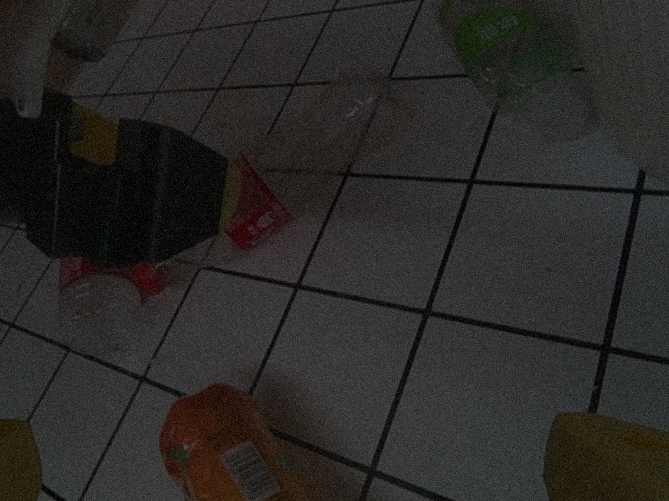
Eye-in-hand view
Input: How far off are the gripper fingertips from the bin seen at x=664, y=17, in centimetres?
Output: Around 24.1 centimeters, I'd say.
